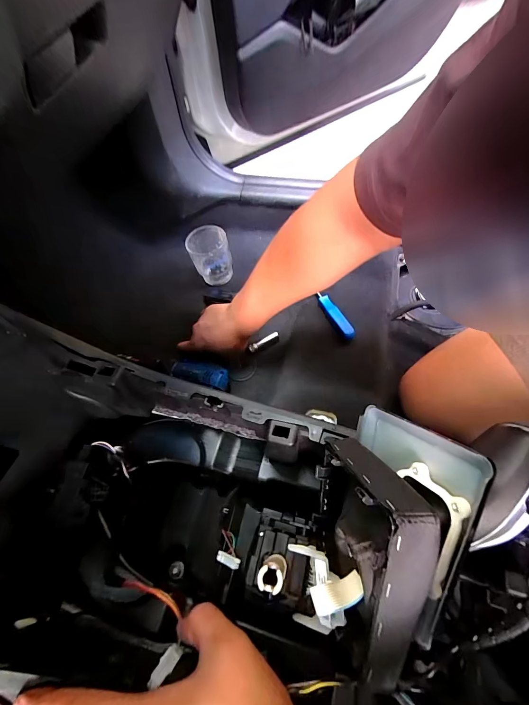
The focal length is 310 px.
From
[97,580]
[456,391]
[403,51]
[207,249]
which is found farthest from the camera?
[403,51]

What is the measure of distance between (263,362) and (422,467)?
1.325ft

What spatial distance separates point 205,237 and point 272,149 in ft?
1.755

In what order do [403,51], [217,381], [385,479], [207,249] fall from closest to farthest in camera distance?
[385,479] < [217,381] < [207,249] < [403,51]

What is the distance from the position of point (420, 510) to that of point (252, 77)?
0.925 metres

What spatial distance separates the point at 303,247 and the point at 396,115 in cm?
119.2

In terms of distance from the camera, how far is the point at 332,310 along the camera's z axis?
0.561 metres

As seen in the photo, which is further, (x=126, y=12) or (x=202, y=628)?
(x=126, y=12)

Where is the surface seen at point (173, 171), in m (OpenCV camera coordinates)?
(-0.203, -0.403, 0.695)

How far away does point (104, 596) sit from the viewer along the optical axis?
0.961 feet

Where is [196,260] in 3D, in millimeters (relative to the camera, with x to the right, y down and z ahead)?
(-146, -199, 675)

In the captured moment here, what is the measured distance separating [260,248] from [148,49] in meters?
0.456

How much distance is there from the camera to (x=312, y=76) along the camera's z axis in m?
0.795

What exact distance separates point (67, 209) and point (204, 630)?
776mm

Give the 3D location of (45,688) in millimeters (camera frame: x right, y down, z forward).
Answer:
(-141, 216, 201)

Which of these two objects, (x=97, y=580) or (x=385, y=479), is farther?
(x=97, y=580)

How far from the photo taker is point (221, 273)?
0.715m

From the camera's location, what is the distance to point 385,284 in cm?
61.9

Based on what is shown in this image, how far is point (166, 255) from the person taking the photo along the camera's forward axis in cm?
81.4

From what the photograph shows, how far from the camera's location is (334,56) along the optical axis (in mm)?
772

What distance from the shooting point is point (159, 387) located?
33.1cm

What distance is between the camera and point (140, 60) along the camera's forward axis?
67.0 cm

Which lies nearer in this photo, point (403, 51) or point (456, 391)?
point (456, 391)
